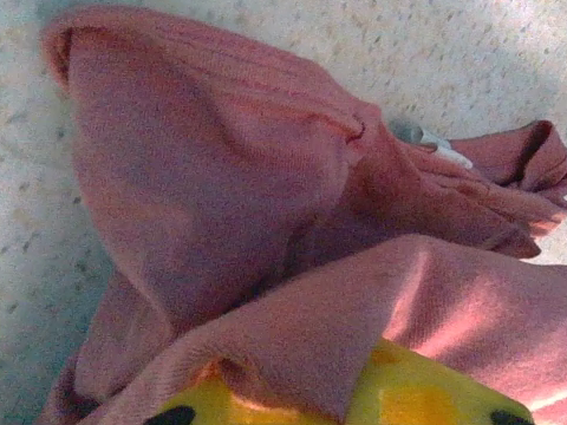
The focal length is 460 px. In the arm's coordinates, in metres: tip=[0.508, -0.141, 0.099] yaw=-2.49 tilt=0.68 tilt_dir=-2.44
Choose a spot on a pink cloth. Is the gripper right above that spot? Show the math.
Pink cloth: pixel (278, 235)
Spot straight below the gripper: (247, 271)
Gap right in the image ≈ 0.012 m
Gap up in the image ≈ 0.005 m
Image right, in the arm's axes = (cos(yaw), sin(yaw)) = (cos(-2.49), sin(-2.49)) = (-0.795, -0.606)
Image up, in the arm's axes = (-sin(yaw), cos(yaw)) = (0.606, -0.795)
Move = gap right × image right + gap up × image up = 0.012 × (-0.795, -0.606) + 0.005 × (0.606, -0.795) = (-0.007, -0.011) m
Target = tip + move = (0.508, -0.141) + (-0.007, -0.011) = (0.501, -0.152) m
Distance to move = √((-0.007)² + (-0.011)²) = 0.013 m
Lined up (within 0.02 m)? 0.013 < 0.02, so yes
